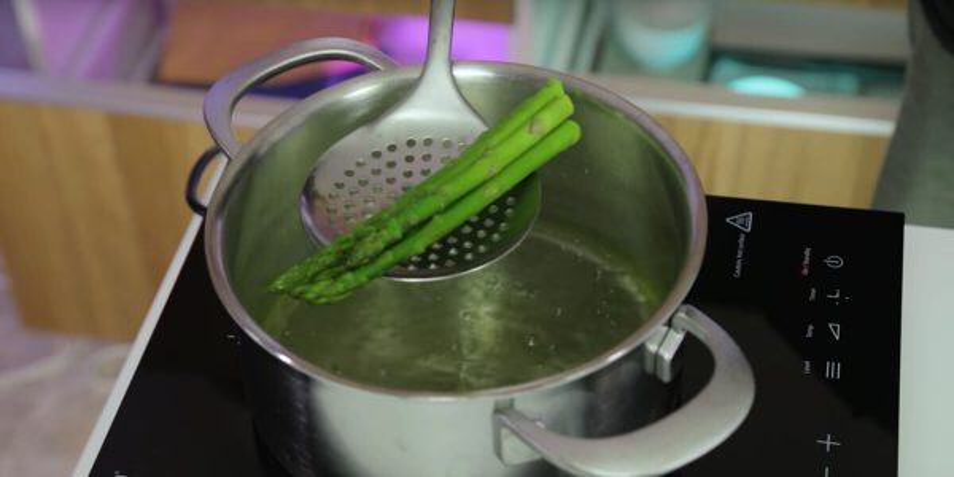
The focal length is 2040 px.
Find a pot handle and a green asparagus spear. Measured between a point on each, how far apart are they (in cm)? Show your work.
Pot handle: pixel (275, 67), depth ≈ 91.4 cm
Green asparagus spear: pixel (428, 186), depth ≈ 89.3 cm
Offset across the image ≈ 8.8 cm
Depth offset = 91.4 - 89.3 = 2.1 cm
Distance = √(offset across the image² + depth offset²) = √(8.8² + 2.1²) = 9.0 cm
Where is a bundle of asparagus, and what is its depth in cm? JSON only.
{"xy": [438, 201], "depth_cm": 88.7}
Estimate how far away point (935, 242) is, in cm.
96.2
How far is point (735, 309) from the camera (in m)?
0.922
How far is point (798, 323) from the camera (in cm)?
90.9
